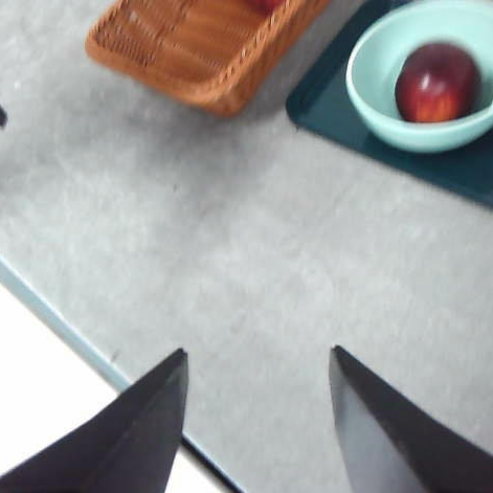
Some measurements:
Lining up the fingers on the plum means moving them 0.124 metres to the right and 0.061 metres up.
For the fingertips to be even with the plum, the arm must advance 0.241 metres.
